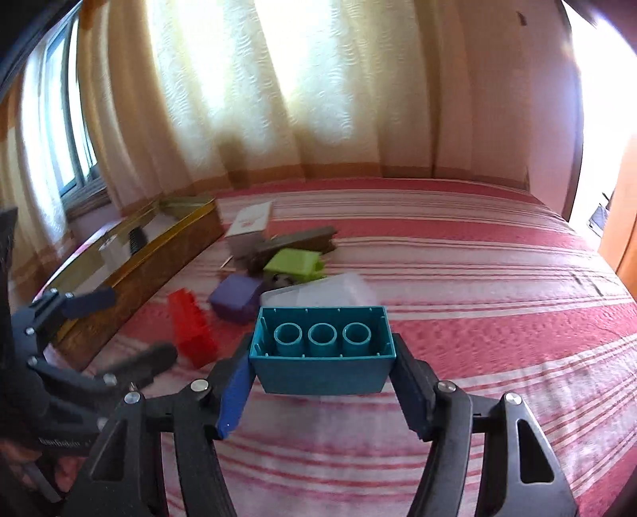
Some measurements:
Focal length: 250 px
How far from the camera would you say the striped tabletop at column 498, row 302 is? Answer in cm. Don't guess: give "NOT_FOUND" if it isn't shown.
17.5 cm

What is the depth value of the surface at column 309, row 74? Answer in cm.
32.4 cm

